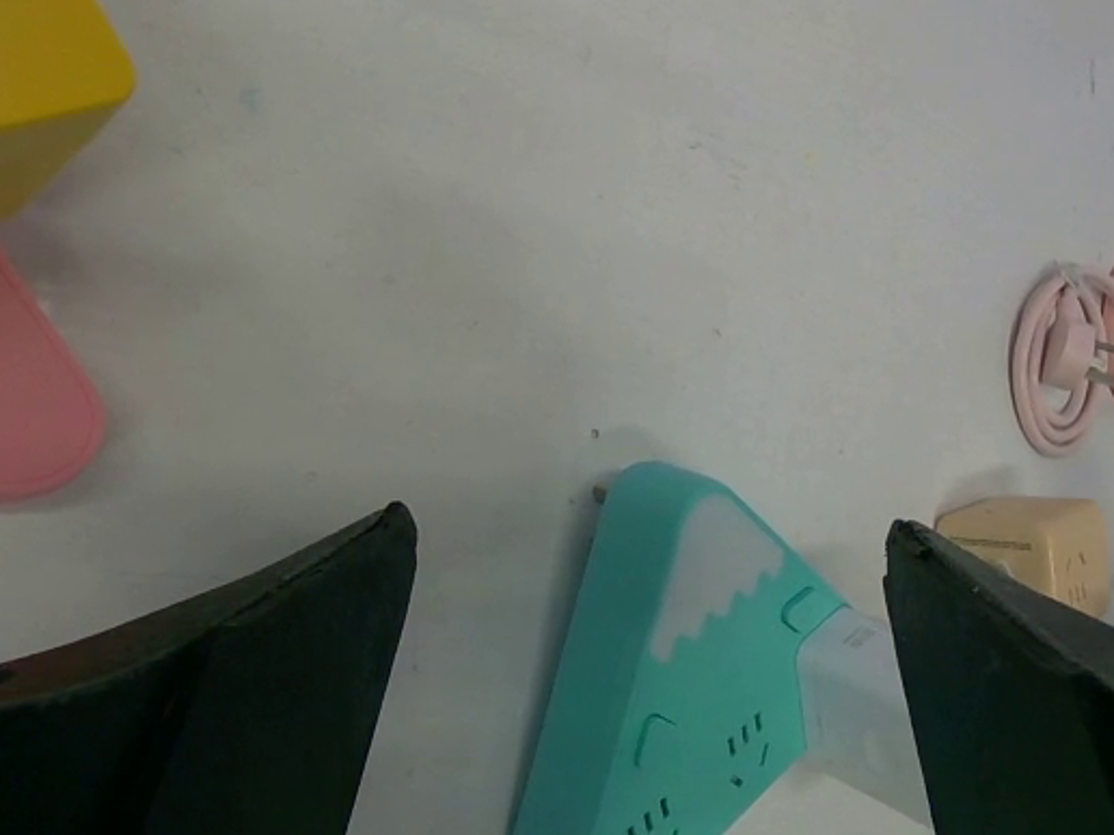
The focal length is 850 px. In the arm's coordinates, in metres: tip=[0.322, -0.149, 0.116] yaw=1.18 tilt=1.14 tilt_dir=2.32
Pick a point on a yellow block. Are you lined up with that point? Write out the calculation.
Yellow block: pixel (63, 72)
Going straight down, the gripper lands at: (400, 522)
Offset right in the picture ≈ -0.087 m
Offset up in the picture ≈ 0.059 m
Picture right, in the arm's axes = (cos(yaw), sin(yaw)) = (cos(1.18), sin(1.18)) = (0.381, 0.925)
Picture up, in the arm's axes = (-sin(yaw), cos(yaw)) = (-0.925, 0.381)
Move = offset right × picture right + offset up × picture up = -0.087 × (0.381, 0.925) + 0.059 × (-0.925, 0.381) = (-0.088, -0.058) m
Target = tip + move = (0.322, -0.149) + (-0.088, -0.058) = (0.234, -0.207) m
Length of the move = √((-0.088)² + (-0.058)²) = 0.105 m
Lined up (within 0.02 m)? 0.105 ≥ 0.02, so no
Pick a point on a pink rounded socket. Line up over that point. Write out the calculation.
Pink rounded socket: pixel (48, 408)
Going straight down, the gripper lands at: (400, 522)
Offset right in the picture ≈ -0.080 m
Offset up in the picture ≈ 0.022 m
Picture right, in the arm's axes = (cos(yaw), sin(yaw)) = (cos(1.18), sin(1.18)) = (0.381, 0.925)
Picture up, in the arm's axes = (-sin(yaw), cos(yaw)) = (-0.925, 0.381)
Move = offset right × picture right + offset up × picture up = -0.080 × (0.381, 0.925) + 0.022 × (-0.925, 0.381) = (-0.051, -0.066) m
Target = tip + move = (0.322, -0.149) + (-0.051, -0.066) = (0.271, -0.215) m
Length of the move = √((-0.051)² + (-0.066)²) = 0.083 m
Lined up before the move (within 0.02 m)? 0.083 ≥ 0.02, so no
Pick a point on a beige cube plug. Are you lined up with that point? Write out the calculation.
Beige cube plug: pixel (1045, 542)
Going straight down, the gripper lands at: (400, 522)
Offset right in the picture ≈ 0.256 m
Offset up in the picture ≈ -0.008 m
Picture right, in the arm's axes = (cos(yaw), sin(yaw)) = (cos(1.18), sin(1.18)) = (0.381, 0.925)
Picture up, in the arm's axes = (-sin(yaw), cos(yaw)) = (-0.925, 0.381)
Move = offset right × picture right + offset up × picture up = 0.256 × (0.381, 0.925) + (-0.008) × (-0.925, 0.381) = (0.105, 0.234) m
Target = tip + move = (0.322, -0.149) + (0.105, 0.234) = (0.427, 0.085) m
Length of the move = √(0.105² + 0.234²) = 0.256 m
Lined up (within 0.02 m)? 0.256 ≥ 0.02, so no
